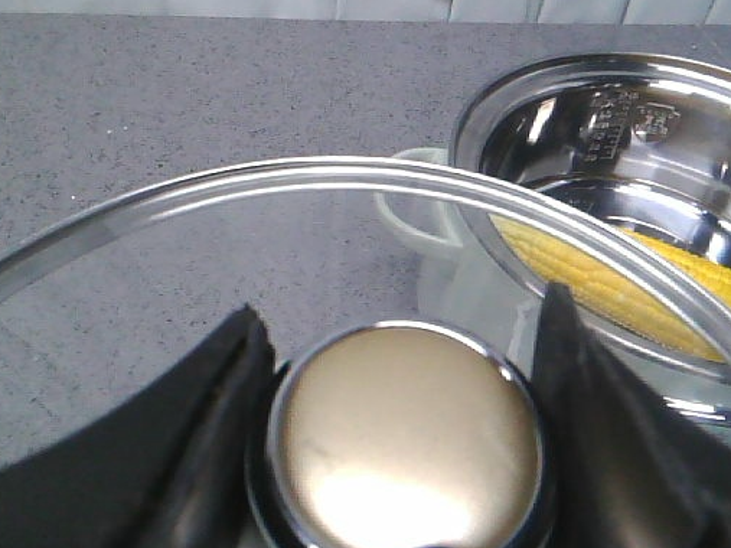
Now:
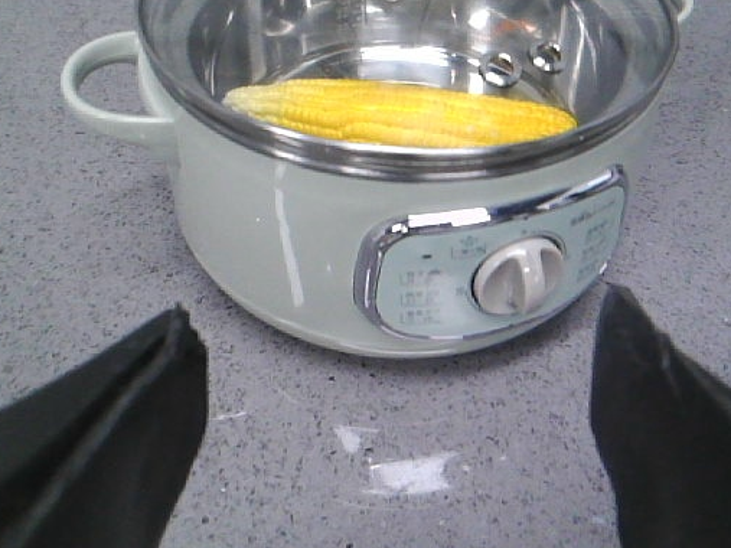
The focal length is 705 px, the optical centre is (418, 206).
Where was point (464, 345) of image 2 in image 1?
hidden
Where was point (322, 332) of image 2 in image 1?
hidden
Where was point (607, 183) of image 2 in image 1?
out of view
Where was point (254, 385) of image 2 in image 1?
hidden
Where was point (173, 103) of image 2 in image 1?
[469, 233]
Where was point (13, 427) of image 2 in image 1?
on the gripper
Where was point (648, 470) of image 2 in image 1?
on the gripper
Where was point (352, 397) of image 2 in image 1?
hidden
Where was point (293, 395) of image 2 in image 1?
hidden
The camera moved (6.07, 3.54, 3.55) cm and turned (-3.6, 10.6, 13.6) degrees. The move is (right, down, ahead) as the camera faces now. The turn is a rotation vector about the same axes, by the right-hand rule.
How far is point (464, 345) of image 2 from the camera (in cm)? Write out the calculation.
In image 1: hidden, so can't triangulate
Depth ≈ 30.9 cm
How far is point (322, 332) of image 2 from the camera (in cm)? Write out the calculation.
In image 1: hidden, so can't triangulate
Depth ≈ 31.2 cm
